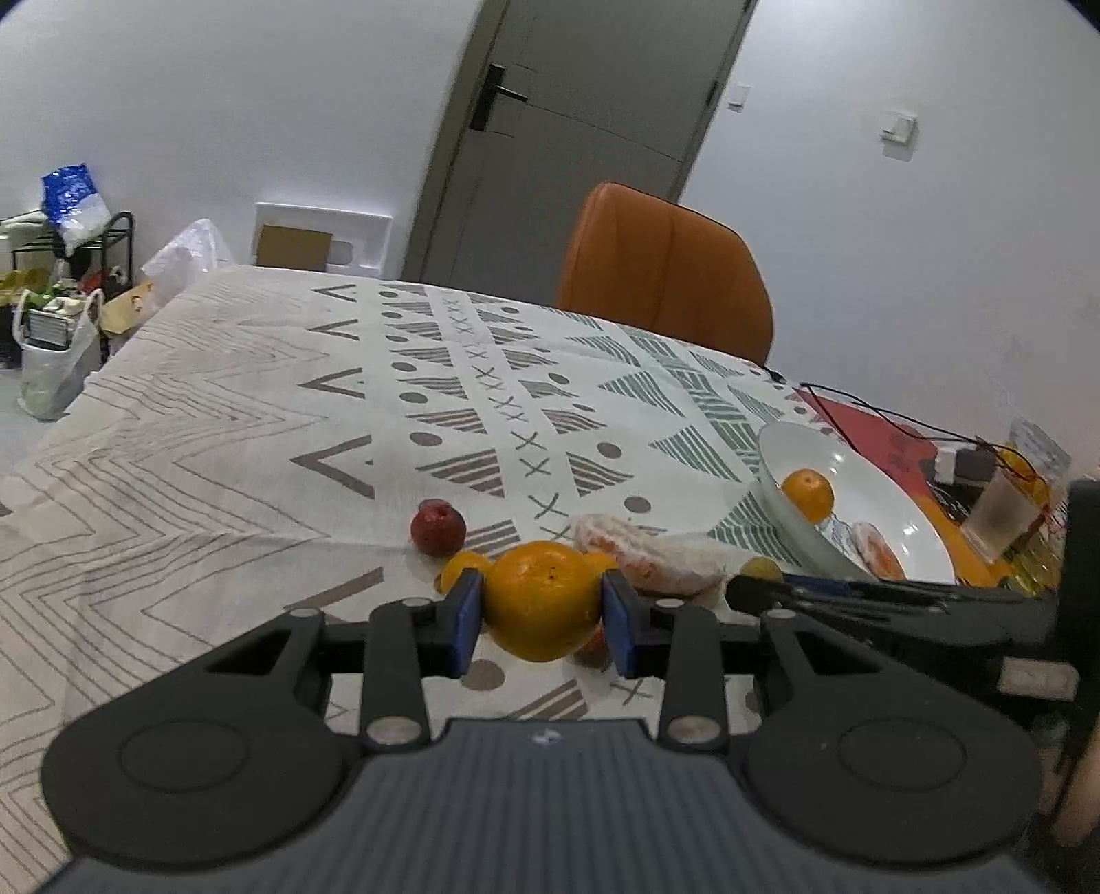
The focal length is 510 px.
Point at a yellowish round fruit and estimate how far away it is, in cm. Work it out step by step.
Location: (540, 600)
Endpoints: (541, 541), (541, 661)
Apparent span = 661 - 541 = 120 px
Real span ≈ 3.4 cm
Depth = focal length × real span / apparent span = 510 × 3.4 / 120 = 14.4 cm
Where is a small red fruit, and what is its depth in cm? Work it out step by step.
Location: (437, 529)
Endpoints: (414, 516), (463, 542)
Apparent span = √((463 - 414)² + (542 - 516)²) = 55 px
Real span ≈ 2.6 cm
Depth = focal length × real span / apparent span = 510 × 2.6 / 55 = 24.1 cm
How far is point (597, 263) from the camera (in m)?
0.74
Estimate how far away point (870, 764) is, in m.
0.05
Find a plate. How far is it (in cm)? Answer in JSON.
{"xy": [868, 494], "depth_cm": 40.6}
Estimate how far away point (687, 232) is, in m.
0.85
